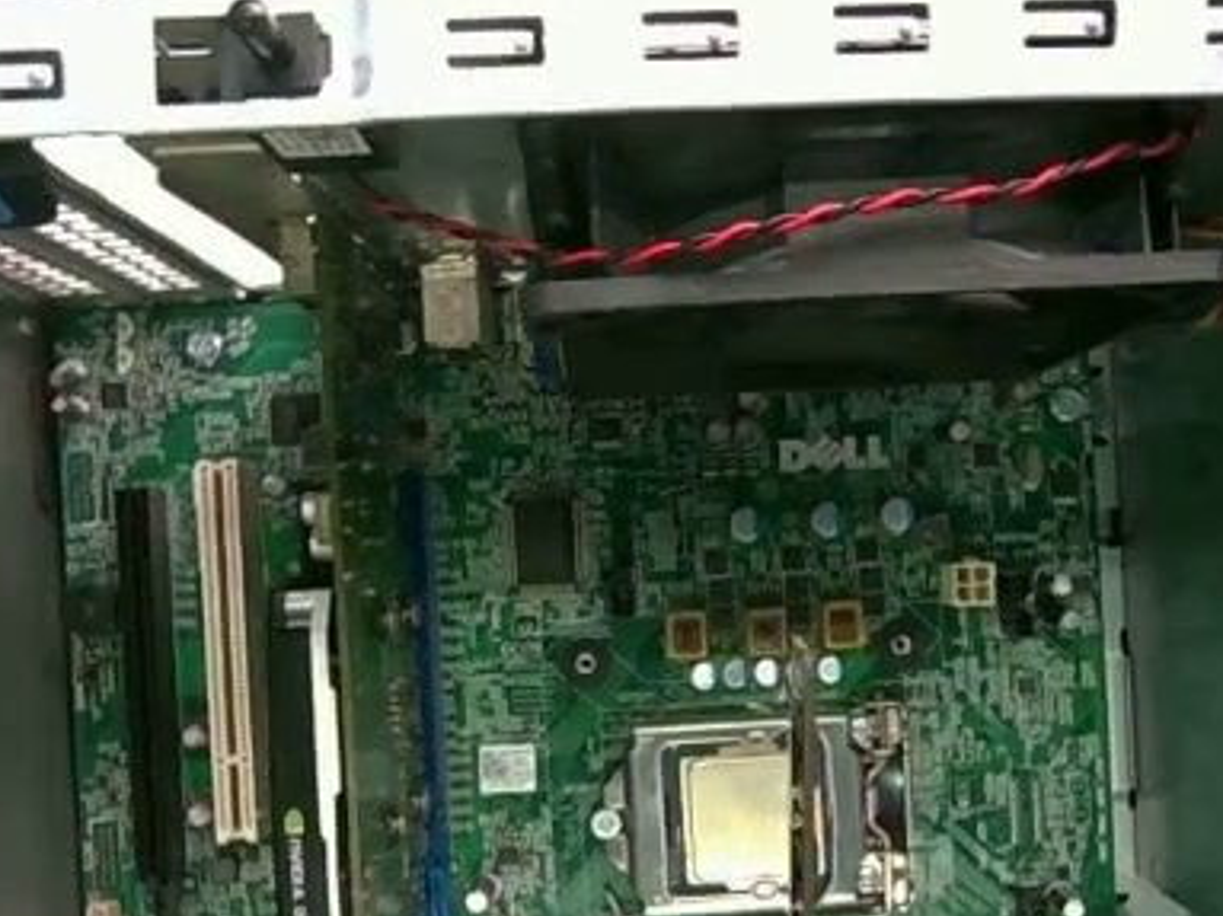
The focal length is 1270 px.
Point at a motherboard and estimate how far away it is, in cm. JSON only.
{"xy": [445, 639], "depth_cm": 29.6}
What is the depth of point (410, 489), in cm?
27.6
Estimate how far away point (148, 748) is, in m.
0.28
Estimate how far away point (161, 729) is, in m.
0.28
